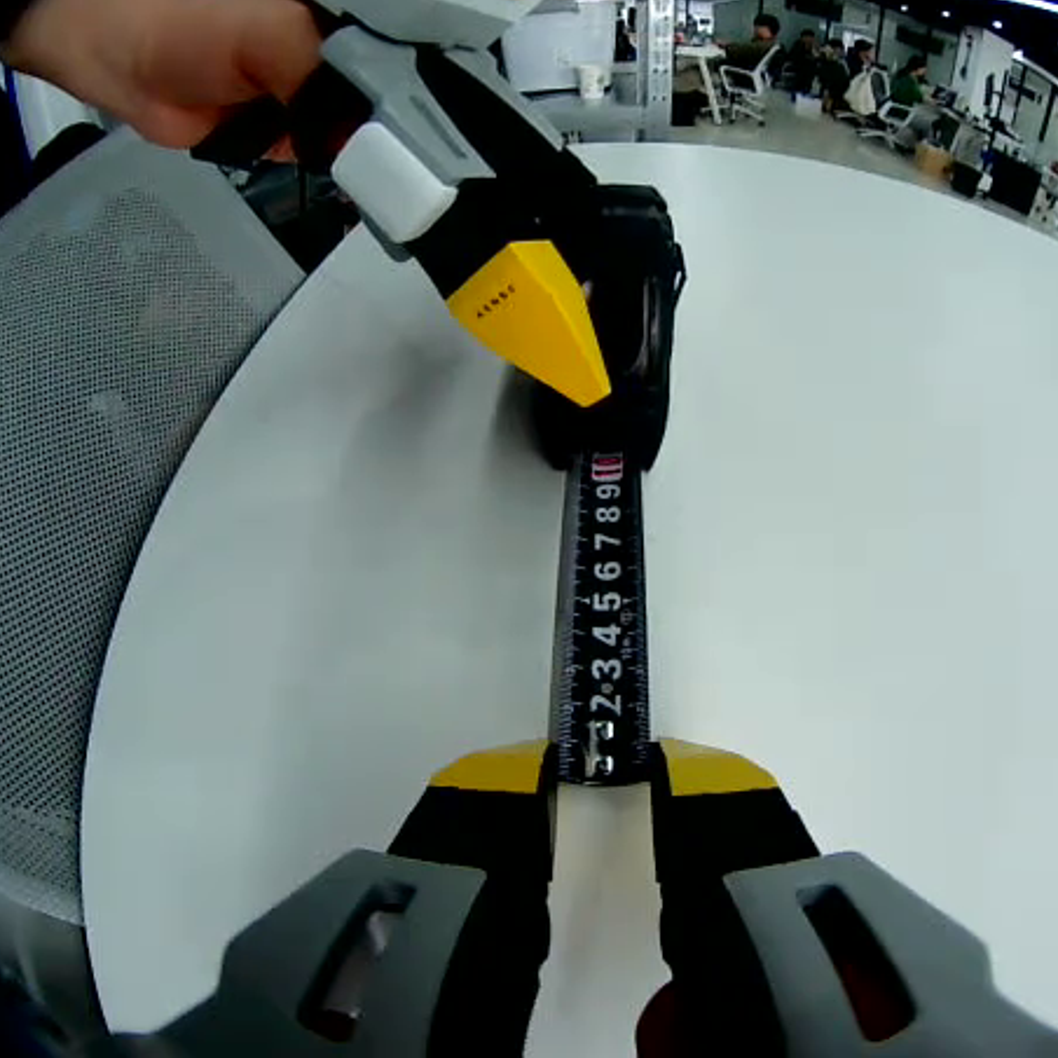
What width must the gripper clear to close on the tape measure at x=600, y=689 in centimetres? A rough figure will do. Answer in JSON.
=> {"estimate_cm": 2}
